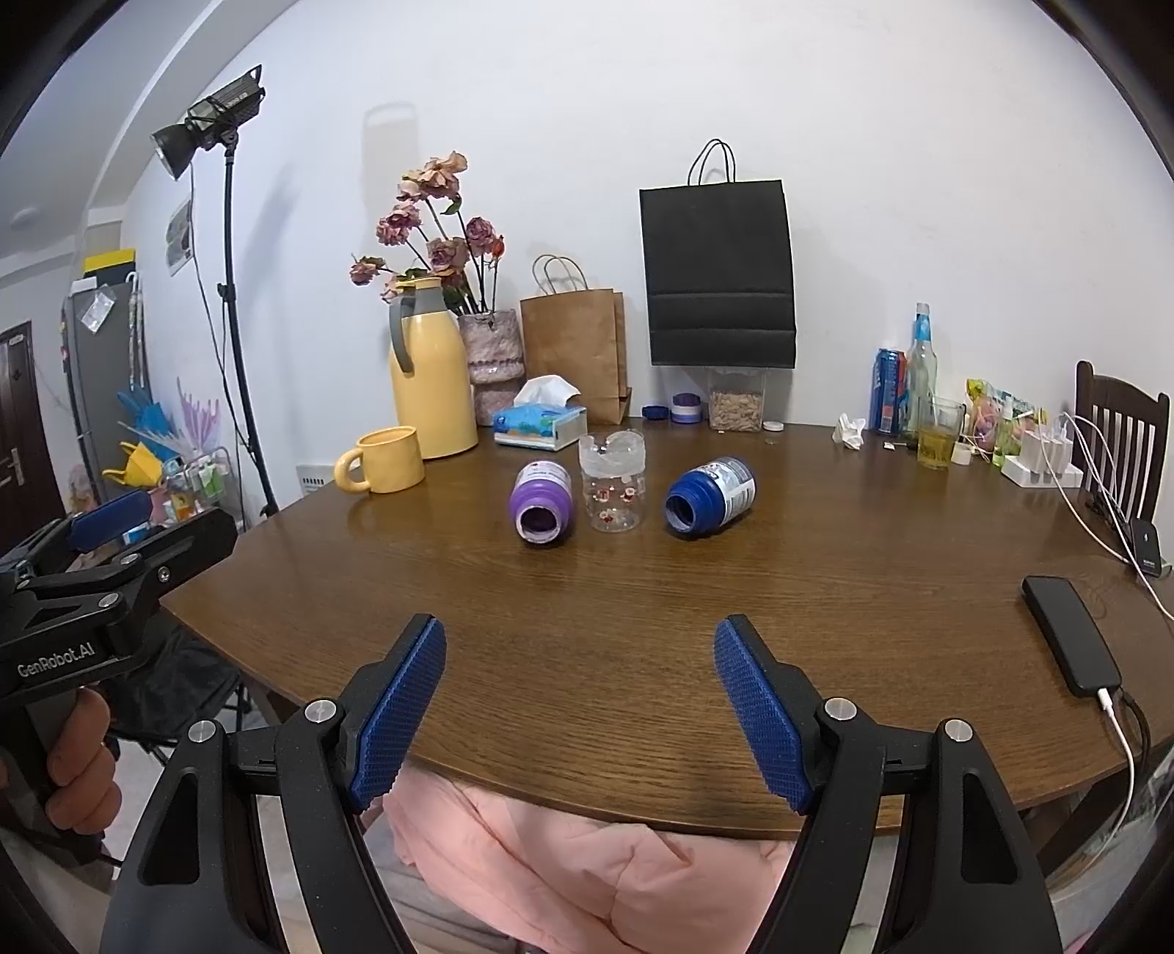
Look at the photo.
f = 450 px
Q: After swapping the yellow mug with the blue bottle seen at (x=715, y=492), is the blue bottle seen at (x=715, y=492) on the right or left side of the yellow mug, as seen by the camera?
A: left
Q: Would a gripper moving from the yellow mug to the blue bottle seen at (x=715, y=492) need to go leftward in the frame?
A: no
